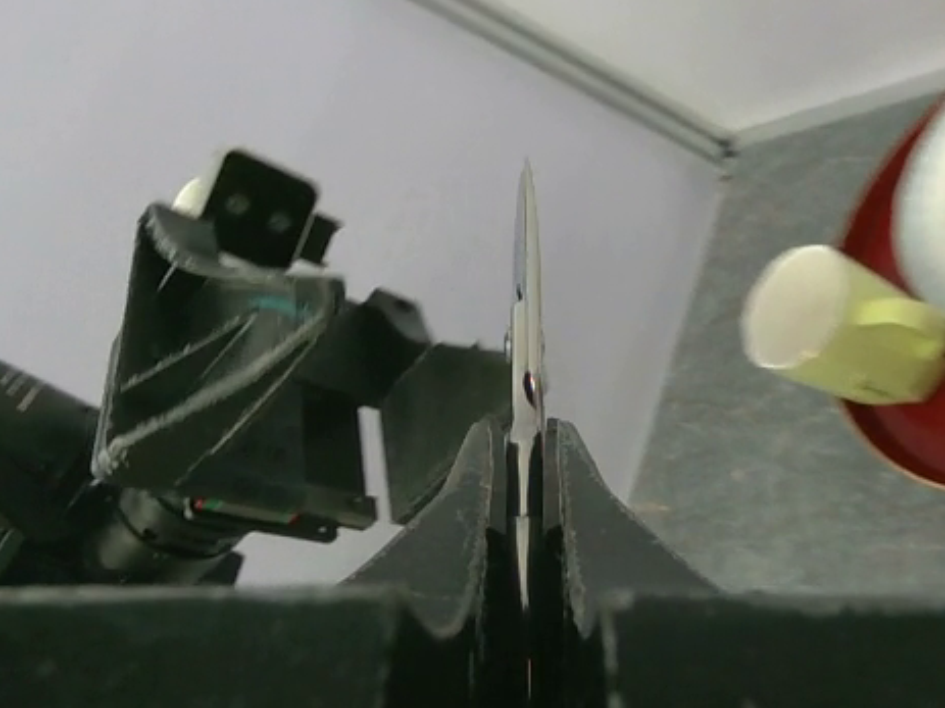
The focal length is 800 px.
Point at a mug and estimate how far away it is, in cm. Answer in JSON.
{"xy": [827, 325], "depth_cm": 46.7}
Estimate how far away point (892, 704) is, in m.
0.031
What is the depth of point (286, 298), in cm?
20.9
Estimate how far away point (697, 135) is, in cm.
87.7
